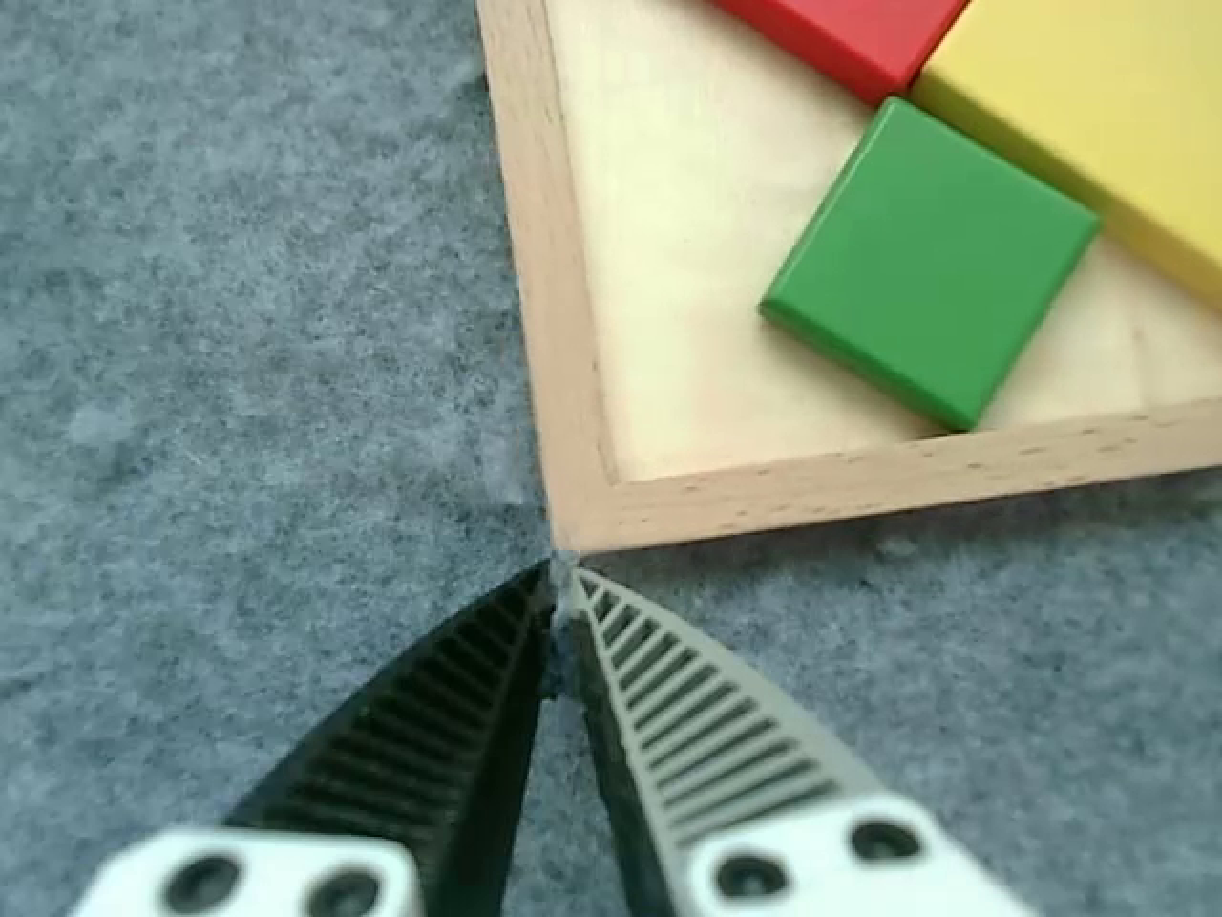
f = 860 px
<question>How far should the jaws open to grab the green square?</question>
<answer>3.4 cm</answer>
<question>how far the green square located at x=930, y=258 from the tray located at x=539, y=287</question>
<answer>5.6 cm</answer>
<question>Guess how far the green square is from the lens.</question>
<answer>11.9 cm</answer>
